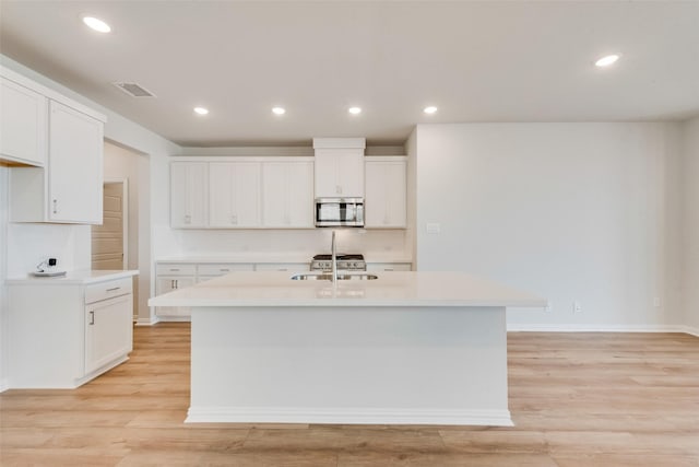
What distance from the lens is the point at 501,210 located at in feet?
13.5

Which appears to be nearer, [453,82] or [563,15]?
[563,15]

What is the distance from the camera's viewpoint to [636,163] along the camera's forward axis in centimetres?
408

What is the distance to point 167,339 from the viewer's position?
3836mm

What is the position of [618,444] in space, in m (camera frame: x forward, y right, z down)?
(1.93, 1.56, 1.22)

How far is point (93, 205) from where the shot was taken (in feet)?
9.93

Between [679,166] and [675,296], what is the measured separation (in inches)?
62.7

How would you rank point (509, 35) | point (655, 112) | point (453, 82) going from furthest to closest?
point (655, 112), point (453, 82), point (509, 35)

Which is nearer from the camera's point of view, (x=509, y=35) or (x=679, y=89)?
(x=509, y=35)

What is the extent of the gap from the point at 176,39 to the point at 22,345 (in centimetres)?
260

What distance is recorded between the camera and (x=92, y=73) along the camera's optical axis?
2.80 meters

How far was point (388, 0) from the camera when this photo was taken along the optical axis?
1.92m

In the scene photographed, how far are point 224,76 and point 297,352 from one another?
92.2 inches

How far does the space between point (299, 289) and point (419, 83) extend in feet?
7.01

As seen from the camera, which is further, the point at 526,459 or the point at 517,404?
the point at 517,404

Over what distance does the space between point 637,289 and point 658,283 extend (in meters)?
0.25

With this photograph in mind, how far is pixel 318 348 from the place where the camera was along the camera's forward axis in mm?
2121

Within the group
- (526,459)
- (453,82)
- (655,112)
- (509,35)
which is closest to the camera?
(526,459)

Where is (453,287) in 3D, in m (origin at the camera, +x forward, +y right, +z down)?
(2.14, 0.67, 0.34)

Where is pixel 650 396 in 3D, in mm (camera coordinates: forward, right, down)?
(2494, 2257, 1221)

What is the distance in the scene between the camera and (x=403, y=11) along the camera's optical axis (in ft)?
6.60

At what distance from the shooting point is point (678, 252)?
4066 millimetres

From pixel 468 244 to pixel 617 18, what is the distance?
254 centimetres
